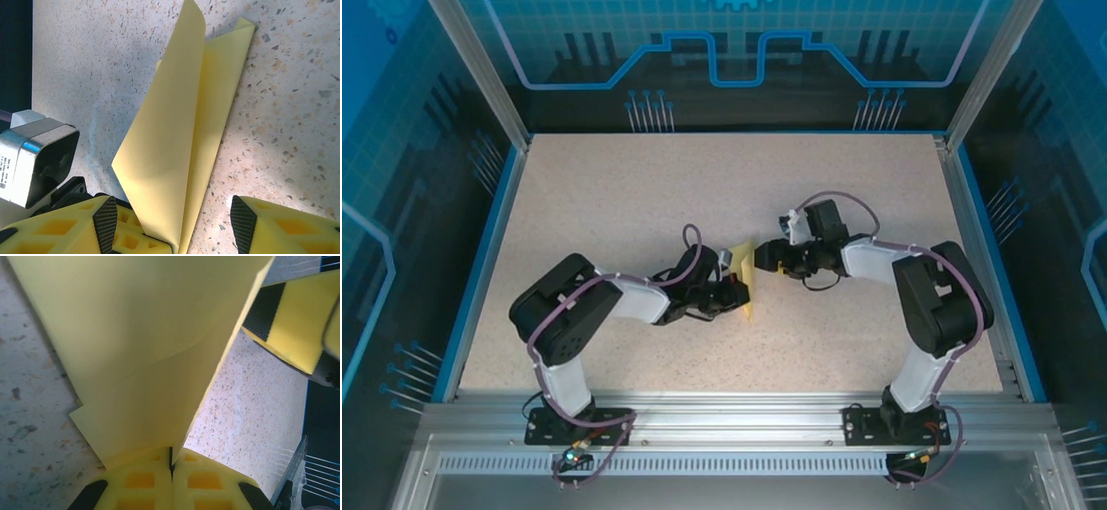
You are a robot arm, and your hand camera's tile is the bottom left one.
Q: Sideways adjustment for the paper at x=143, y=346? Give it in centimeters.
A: left: 1.2 centimeters
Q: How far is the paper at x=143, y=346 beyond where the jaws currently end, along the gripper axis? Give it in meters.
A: 0.013 meters
